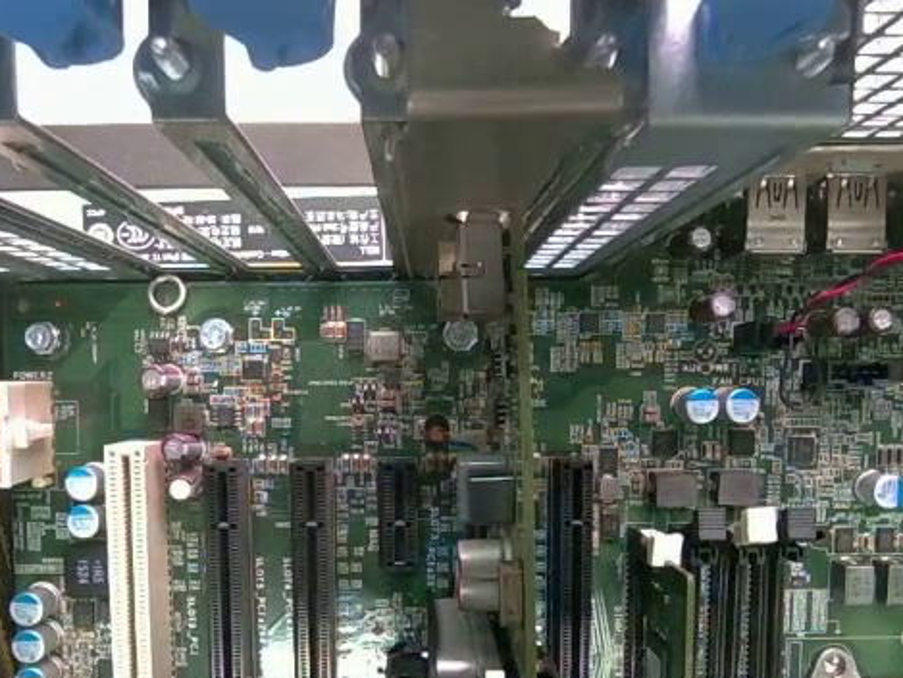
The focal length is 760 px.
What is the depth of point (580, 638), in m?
0.180
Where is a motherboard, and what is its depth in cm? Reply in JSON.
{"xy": [786, 555], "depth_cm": 17.2}
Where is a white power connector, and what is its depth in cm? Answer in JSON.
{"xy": [25, 401], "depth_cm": 16.8}
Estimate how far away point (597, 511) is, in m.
0.184
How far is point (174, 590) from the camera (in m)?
0.184
